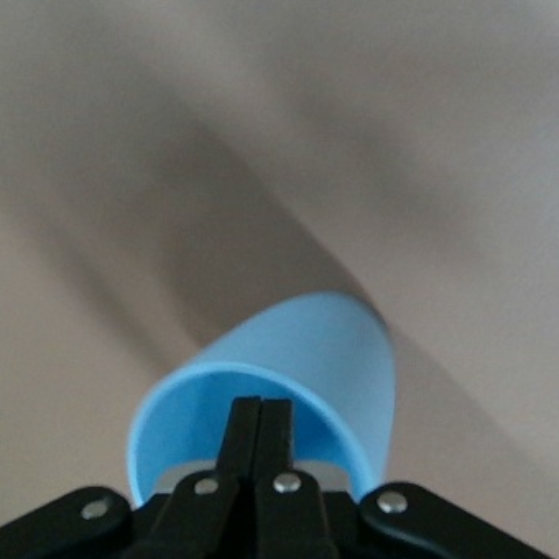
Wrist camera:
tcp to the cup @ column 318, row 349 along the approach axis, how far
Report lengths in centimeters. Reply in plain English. Roughly 4 cm ahead of the tips.
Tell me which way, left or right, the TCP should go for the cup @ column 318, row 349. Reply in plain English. Right, no doubt.
